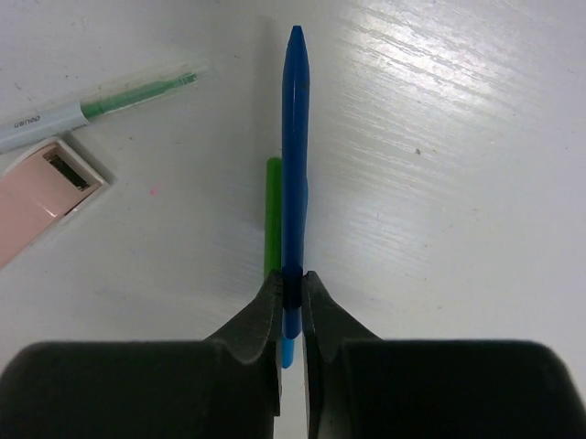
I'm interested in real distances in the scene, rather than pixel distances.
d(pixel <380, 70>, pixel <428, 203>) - 5.9 cm
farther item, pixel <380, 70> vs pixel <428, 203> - pixel <428, 203>
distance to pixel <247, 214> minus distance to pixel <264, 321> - 7.0 cm
